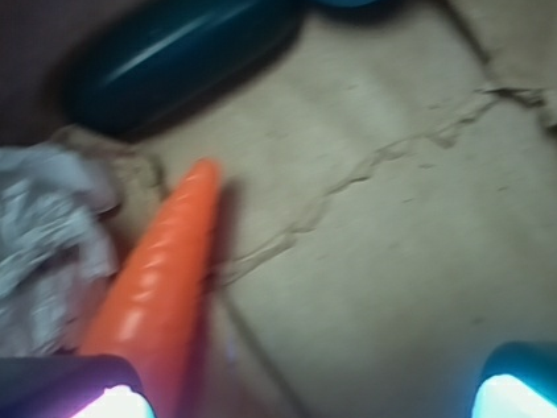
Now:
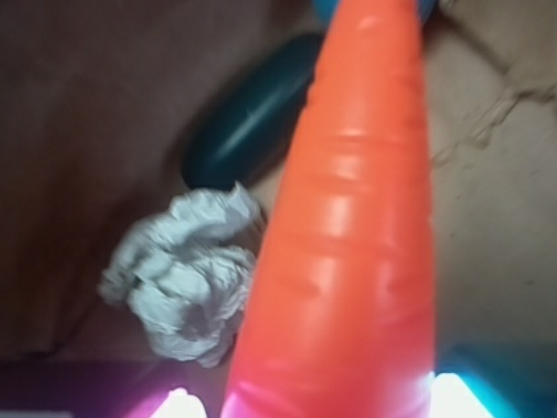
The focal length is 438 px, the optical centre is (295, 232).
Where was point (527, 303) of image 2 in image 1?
[470, 350]
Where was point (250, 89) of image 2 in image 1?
[172, 9]
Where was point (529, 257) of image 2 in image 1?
[482, 292]
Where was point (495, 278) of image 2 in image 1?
[436, 312]
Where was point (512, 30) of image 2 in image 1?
[503, 16]
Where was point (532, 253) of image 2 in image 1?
[485, 288]
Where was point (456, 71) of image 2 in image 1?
[429, 51]
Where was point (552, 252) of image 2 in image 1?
[509, 290]
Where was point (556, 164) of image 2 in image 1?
[529, 183]
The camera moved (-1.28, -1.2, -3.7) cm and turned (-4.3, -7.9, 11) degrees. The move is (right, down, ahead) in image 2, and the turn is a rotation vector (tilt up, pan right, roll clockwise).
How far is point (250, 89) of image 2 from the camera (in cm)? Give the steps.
Match in image 1: (172, 9)
Lens distortion: too large to triangulate
Depth by eye ~ 14.8 cm
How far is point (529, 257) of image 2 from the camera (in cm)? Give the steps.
Match in image 1: (482, 292)
Lens distortion: too large to triangulate
Depth by eye ~ 14.2 cm
